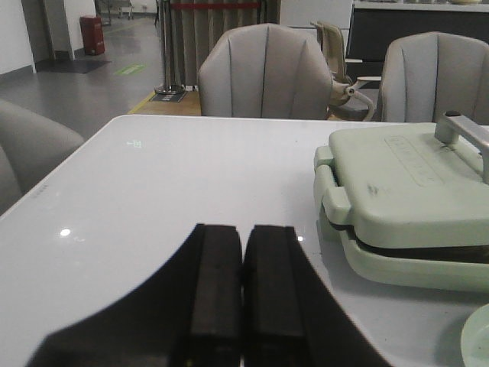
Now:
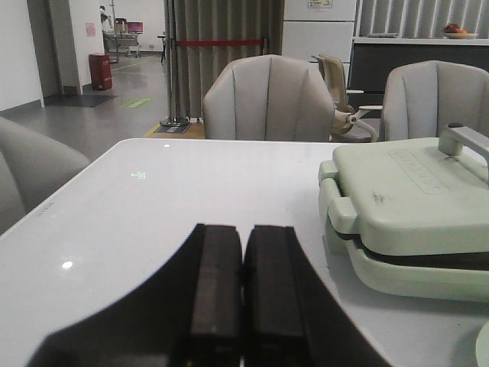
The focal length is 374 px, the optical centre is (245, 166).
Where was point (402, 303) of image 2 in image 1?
[392, 290]
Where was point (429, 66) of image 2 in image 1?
[430, 39]
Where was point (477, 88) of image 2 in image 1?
[477, 62]
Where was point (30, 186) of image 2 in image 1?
[25, 166]
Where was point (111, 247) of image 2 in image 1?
[108, 232]
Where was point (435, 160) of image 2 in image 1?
[430, 149]
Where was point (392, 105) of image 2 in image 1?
[390, 80]
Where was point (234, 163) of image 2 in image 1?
[231, 142]
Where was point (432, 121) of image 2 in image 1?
[430, 97]
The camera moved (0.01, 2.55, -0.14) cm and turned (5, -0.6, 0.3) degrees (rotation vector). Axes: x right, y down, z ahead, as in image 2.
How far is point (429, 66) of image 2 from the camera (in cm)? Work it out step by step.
In image 1: (430, 39)
Lens distortion: small
With the camera's turn undone = (430, 39) rotated by (-5, 0.6, -0.3) degrees = (430, 73)
Disparity in y = 73 - 66 = 7 px, too small to triangulate
Estimated depth ≈ 137.5 cm
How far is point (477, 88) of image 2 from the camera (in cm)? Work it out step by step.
In image 1: (477, 62)
Lens distortion: small
With the camera's turn undone = (477, 62) rotated by (-5, 0.6, -0.3) degrees = (477, 95)
Disparity in y = 95 - 88 = 7 px, too small to triangulate
Estimated depth ≈ 133.2 cm
